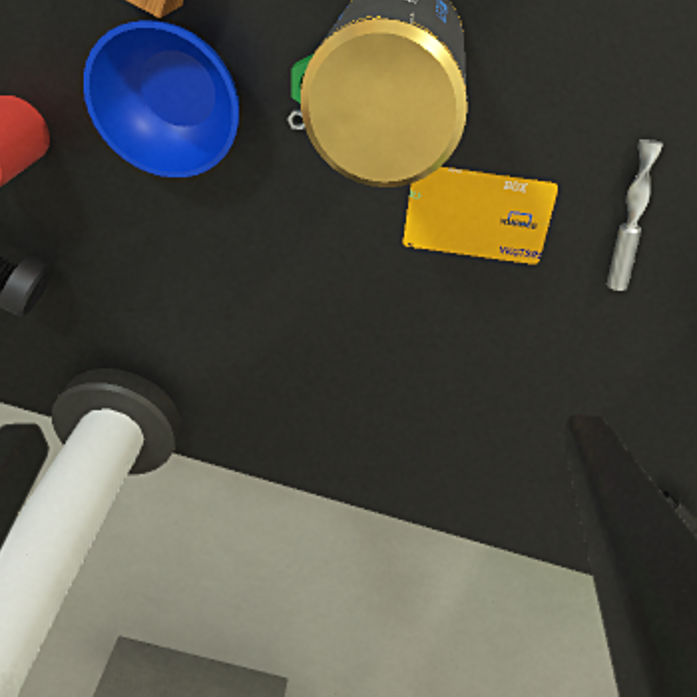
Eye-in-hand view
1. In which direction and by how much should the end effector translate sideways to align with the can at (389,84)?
right by 1.0 cm
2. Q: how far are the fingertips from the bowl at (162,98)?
33.5 cm
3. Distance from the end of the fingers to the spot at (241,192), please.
33.6 cm
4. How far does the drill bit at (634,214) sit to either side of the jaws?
right by 14.9 cm
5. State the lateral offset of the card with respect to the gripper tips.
right by 6.1 cm
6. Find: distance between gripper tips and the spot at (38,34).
36.8 cm
